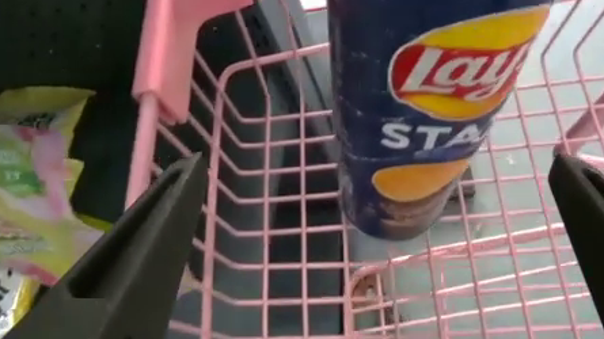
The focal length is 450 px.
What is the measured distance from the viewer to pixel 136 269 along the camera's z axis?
0.085 metres

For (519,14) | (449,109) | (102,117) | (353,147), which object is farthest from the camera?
(102,117)

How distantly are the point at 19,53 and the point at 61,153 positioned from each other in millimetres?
299

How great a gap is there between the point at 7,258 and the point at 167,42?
0.227 metres

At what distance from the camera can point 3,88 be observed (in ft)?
1.697

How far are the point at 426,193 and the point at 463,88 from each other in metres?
0.082

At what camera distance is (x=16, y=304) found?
397 mm

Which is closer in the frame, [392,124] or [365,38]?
[365,38]

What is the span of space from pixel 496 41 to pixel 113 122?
17.00 inches

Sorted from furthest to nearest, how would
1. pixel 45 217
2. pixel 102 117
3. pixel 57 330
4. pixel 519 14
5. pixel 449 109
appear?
pixel 102 117 → pixel 45 217 → pixel 449 109 → pixel 519 14 → pixel 57 330

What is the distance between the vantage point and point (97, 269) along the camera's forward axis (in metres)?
0.085

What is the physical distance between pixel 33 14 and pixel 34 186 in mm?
244

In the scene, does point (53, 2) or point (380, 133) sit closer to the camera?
point (380, 133)

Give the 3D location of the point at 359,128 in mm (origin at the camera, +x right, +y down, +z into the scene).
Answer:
(22, -15, 166)

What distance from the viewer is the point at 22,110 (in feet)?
1.626

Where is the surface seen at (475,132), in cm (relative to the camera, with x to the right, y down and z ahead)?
(6.5, -1.4, 16.1)

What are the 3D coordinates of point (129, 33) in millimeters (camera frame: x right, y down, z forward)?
(-152, -121, 416)

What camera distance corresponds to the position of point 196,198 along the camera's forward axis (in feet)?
0.383

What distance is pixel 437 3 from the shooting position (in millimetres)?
102

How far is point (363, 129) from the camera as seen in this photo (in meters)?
0.165

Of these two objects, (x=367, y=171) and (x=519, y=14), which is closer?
(x=519, y=14)

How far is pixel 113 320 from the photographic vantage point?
0.075 metres

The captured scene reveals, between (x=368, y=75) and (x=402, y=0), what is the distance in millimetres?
33
